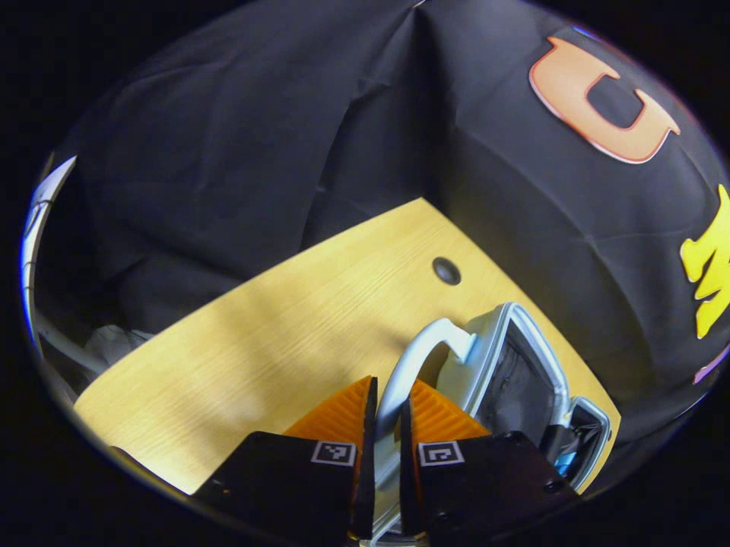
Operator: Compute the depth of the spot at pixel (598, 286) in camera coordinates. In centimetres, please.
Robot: 28.6
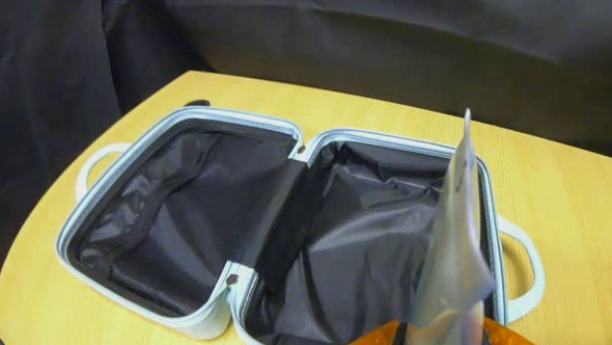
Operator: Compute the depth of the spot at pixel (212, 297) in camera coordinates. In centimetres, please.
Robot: 24.0
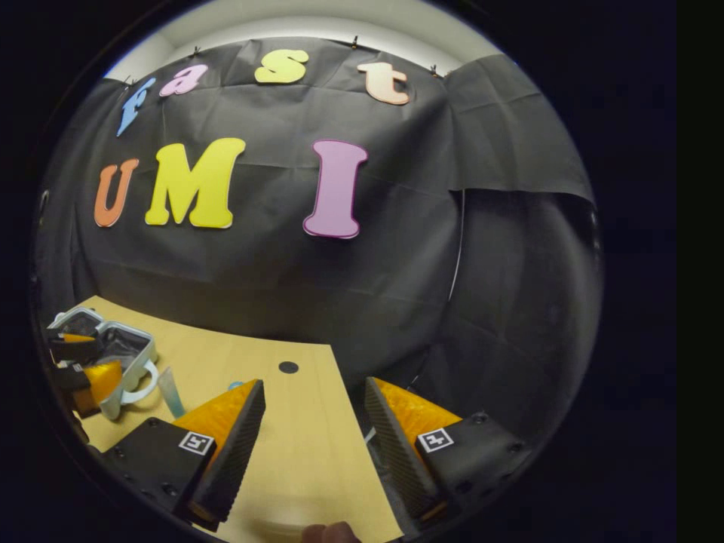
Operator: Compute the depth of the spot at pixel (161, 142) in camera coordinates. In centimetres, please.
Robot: 50.4
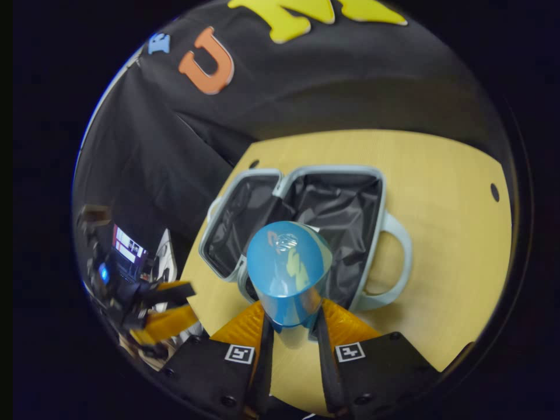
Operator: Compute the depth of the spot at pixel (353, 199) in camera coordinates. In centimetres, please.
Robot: 34.6
